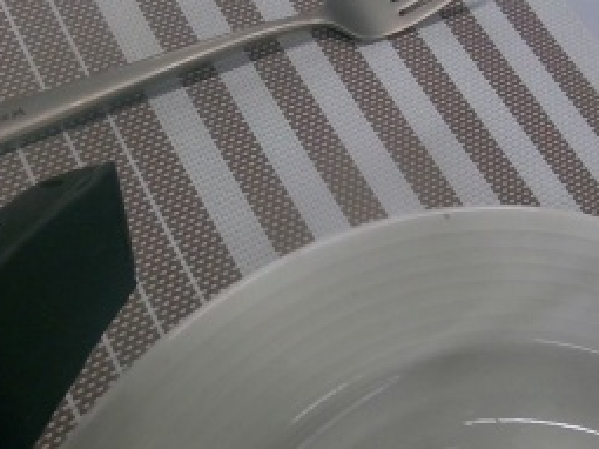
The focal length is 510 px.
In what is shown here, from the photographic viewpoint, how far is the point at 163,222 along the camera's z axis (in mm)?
143

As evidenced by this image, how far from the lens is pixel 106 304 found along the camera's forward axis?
83 millimetres

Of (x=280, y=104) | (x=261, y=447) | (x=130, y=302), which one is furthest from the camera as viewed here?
(x=280, y=104)

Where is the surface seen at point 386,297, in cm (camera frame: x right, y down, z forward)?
(1.9, 1.6, 10.8)

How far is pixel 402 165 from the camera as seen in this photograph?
0.501 ft

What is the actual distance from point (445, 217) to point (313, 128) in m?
0.060

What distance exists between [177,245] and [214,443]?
57mm

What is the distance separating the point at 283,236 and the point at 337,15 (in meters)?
0.076

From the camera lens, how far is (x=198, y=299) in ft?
0.448

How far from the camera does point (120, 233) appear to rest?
0.086 meters

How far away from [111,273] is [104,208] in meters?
0.011

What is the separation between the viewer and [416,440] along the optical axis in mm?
117

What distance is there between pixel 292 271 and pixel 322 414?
0.103 feet

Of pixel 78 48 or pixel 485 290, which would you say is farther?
pixel 78 48

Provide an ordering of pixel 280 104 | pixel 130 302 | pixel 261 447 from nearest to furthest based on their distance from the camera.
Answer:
1. pixel 261 447
2. pixel 130 302
3. pixel 280 104

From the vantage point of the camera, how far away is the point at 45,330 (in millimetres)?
70

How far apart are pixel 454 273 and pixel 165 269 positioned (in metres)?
0.075

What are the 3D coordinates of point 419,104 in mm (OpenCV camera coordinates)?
(39, -38, 160)

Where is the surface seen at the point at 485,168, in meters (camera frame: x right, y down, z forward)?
(0.058, -0.018, 0.154)

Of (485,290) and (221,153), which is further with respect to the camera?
(221,153)

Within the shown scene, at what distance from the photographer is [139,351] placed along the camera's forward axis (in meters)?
0.132

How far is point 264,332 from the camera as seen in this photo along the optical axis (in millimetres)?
103

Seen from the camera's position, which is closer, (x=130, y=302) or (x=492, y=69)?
(x=130, y=302)
